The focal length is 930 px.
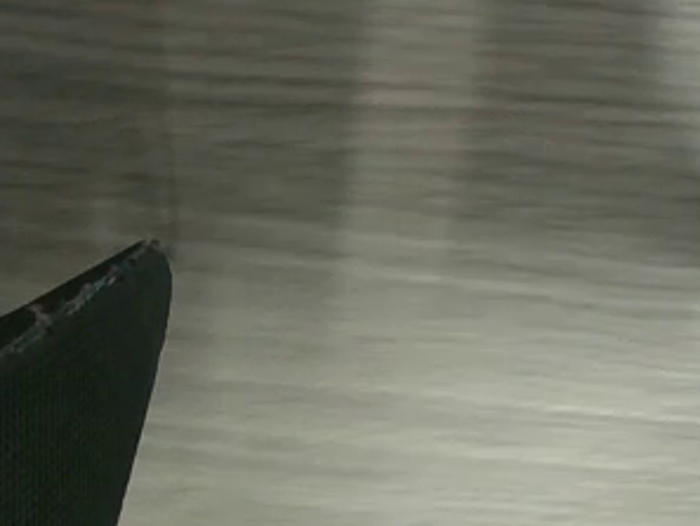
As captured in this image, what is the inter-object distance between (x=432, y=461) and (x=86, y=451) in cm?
7.1

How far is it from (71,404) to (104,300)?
0.050ft

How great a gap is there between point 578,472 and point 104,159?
100 mm

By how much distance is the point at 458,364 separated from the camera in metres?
0.163

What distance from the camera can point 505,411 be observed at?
0.167 meters

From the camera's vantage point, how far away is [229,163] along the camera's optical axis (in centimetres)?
14.9

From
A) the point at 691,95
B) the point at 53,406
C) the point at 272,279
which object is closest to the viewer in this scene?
the point at 53,406

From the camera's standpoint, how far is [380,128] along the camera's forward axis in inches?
5.67

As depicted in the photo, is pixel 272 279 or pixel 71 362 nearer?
pixel 71 362

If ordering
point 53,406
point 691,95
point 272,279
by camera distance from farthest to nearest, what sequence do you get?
point 272,279, point 691,95, point 53,406

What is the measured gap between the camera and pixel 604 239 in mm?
149

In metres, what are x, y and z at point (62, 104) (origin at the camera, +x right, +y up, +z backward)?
(-0.044, 0.025, -0.147)

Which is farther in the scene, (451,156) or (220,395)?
(220,395)

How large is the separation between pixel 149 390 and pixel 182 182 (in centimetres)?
3.2

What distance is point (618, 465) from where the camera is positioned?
6.72 inches

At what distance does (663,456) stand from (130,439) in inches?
3.68

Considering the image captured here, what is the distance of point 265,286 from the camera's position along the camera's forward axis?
0.160 m

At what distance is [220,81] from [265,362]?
2.00 inches

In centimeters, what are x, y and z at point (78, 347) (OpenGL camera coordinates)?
(-3.2, -1.0, -11.9)

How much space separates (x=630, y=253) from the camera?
0.492ft

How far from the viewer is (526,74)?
0.450 feet

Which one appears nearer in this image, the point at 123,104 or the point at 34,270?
the point at 123,104

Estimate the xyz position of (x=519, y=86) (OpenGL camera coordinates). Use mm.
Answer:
(26, 27, -138)
